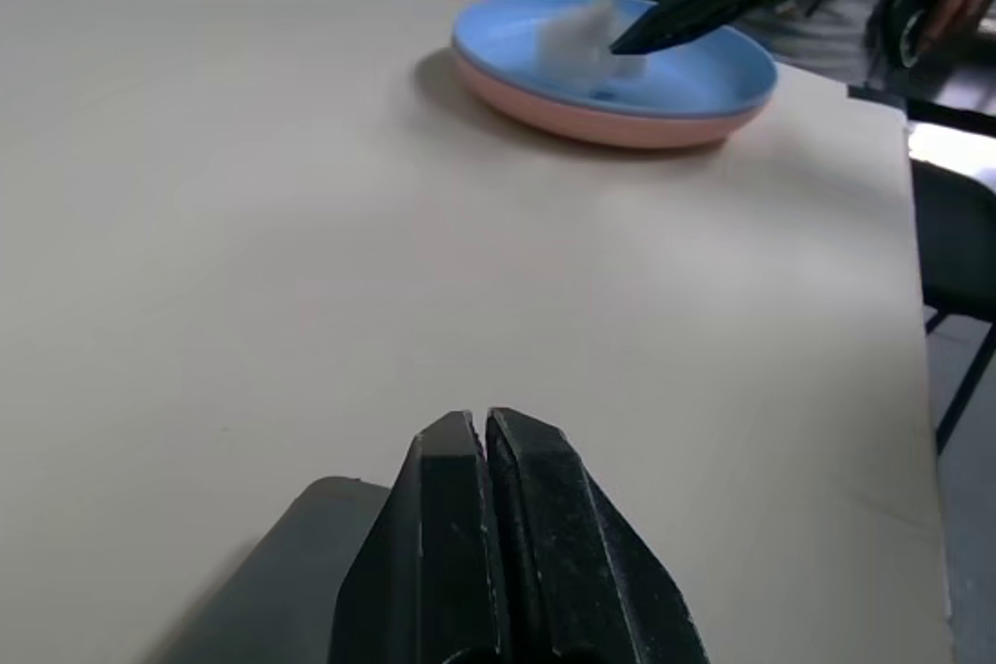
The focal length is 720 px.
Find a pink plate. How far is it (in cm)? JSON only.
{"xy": [582, 122], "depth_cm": 36.2}
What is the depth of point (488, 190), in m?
0.335
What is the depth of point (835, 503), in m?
0.212
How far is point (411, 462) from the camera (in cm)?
7.9
